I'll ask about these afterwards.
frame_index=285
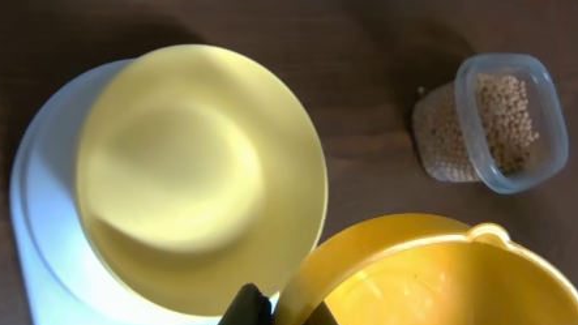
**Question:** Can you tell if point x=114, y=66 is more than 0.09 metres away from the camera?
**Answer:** Yes

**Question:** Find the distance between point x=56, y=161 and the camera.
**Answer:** Approximately 0.183 metres

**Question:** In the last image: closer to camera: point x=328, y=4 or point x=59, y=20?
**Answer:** Point x=59, y=20

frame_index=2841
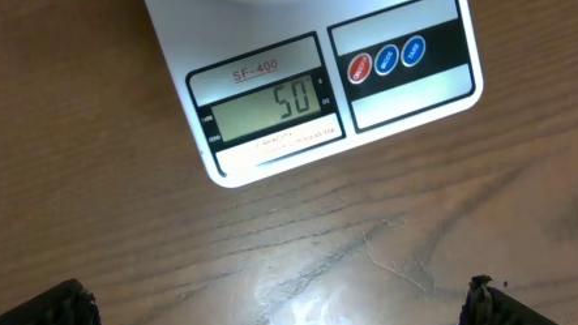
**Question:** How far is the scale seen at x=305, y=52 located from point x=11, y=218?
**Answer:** Approximately 0.178 metres

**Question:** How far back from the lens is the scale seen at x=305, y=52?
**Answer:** Approximately 0.207 metres

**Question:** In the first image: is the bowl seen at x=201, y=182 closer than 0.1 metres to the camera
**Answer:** No

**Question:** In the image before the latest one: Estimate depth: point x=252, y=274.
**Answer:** Approximately 0.203 metres

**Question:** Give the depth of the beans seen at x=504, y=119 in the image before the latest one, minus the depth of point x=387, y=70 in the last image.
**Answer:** 0.196 metres

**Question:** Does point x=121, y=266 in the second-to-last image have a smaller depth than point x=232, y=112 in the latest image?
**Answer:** Yes

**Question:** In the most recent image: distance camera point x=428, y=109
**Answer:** Approximately 0.221 metres

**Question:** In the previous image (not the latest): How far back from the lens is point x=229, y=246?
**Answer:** Approximately 0.224 metres

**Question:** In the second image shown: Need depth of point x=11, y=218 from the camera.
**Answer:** Approximately 0.222 metres

